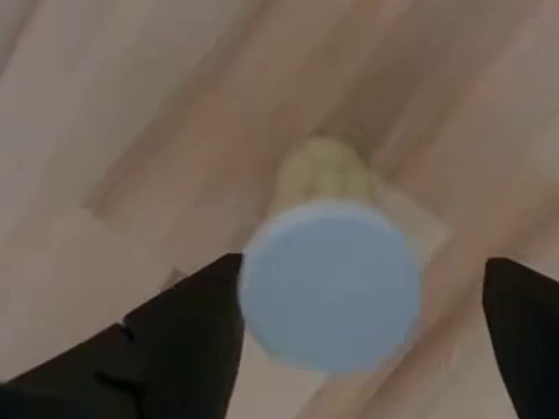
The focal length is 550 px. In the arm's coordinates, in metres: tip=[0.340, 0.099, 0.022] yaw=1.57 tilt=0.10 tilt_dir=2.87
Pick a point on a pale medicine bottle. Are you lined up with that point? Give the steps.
Pale medicine bottle: at (331, 286)
Where the gripper would land: (377, 288)
Offset right in the image ≈ -0.010 m
Offset up in the image ≈ 0.014 m
Image right, in the arm's axes = (cos(yaw), sin(yaw)) = (cos(1.57), sin(1.57)) = (0.001, 1.000)
Image up, in the arm's axes = (-sin(yaw), cos(yaw)) = (-1.000, 0.001)
Move = offset right * image right + offset up * image up = -0.010 * (0.001, 1.000) + 0.014 * (-1.000, 0.001) = (-0.014, -0.010) m
Target = tip + move = (0.340, 0.099) + (-0.014, -0.010) = (0.326, 0.089) m
Length of the move = sqrt((-0.014)^2 + (-0.010)^2) = 0.017 m
Lined up (within 0.02 m)? 0.017 < 0.02, so yes
